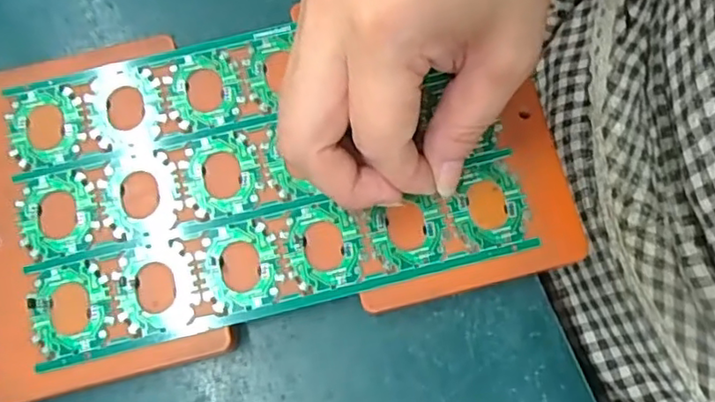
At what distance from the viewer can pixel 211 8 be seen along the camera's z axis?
0.293 meters

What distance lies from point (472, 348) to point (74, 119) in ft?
0.627

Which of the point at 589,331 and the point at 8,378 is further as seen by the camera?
the point at 589,331

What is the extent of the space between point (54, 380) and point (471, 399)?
161 mm

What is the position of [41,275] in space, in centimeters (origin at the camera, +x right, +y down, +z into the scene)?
(-12.5, 2.9, 24.8)

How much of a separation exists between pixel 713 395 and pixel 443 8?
0.693ft

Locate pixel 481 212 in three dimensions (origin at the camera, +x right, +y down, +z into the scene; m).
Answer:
(0.050, 0.005, 0.248)

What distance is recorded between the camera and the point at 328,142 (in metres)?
0.209

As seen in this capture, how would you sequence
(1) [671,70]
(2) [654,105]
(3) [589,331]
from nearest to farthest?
(1) [671,70], (2) [654,105], (3) [589,331]

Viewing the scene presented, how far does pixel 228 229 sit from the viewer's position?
0.820 feet

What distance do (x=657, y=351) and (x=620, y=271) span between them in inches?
1.57

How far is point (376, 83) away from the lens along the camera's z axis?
19.1 cm

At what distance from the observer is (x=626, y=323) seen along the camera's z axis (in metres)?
0.291

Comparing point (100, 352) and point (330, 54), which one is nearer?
point (330, 54)

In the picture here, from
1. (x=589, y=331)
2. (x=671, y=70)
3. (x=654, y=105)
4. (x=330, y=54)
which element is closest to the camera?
(x=330, y=54)

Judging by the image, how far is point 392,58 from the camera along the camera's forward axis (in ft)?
0.608

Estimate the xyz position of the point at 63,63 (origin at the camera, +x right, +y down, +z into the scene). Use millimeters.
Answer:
(-126, -59, 270)

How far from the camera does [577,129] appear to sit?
0.310 metres

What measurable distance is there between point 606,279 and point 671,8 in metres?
0.126

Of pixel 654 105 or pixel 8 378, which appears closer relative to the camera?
pixel 8 378

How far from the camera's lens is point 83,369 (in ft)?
0.785

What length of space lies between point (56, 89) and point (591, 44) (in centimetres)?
26.1

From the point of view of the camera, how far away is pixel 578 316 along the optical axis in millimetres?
320
